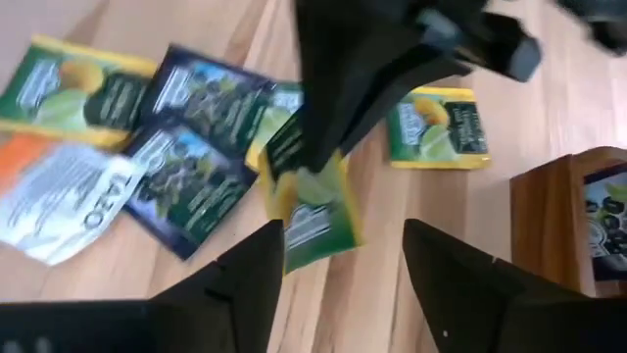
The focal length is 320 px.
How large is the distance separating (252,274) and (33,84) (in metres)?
0.21

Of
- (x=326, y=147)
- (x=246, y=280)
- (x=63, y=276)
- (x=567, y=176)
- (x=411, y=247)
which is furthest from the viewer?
(x=567, y=176)

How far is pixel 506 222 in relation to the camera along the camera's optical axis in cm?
22.5

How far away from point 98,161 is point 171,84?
0.06m

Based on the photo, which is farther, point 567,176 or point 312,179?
point 567,176

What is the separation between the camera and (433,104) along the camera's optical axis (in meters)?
0.24

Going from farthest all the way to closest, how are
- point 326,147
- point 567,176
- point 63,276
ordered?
point 567,176 > point 63,276 > point 326,147

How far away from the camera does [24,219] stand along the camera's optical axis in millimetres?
166

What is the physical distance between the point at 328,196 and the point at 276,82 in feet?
0.37

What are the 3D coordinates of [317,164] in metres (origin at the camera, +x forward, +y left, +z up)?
(0.146, 0.001, 0.006)

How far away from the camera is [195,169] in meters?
0.19

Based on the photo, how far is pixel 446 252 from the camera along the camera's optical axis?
7.8cm

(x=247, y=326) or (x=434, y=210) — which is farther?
(x=434, y=210)

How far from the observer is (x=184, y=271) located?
0.590ft

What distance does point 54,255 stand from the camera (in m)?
0.16

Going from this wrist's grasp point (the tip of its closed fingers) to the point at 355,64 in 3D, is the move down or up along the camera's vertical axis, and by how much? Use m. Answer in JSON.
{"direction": "up", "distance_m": 0.061}

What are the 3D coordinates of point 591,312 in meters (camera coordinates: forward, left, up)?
(0.042, -0.036, -0.018)

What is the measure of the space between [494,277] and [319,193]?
0.295 feet

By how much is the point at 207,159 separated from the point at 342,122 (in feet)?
0.33

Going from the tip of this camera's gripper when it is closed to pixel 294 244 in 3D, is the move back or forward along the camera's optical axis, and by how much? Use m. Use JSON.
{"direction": "forward", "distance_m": 0.043}

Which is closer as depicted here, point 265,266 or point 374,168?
point 265,266

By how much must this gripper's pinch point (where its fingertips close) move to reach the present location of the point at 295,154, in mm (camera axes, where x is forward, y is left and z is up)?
(50, 22, 30)

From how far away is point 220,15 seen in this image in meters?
0.24

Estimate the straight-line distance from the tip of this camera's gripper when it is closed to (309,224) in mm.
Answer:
42

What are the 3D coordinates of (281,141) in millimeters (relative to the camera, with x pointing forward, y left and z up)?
(170, 20, 19)

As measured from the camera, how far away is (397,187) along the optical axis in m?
0.22
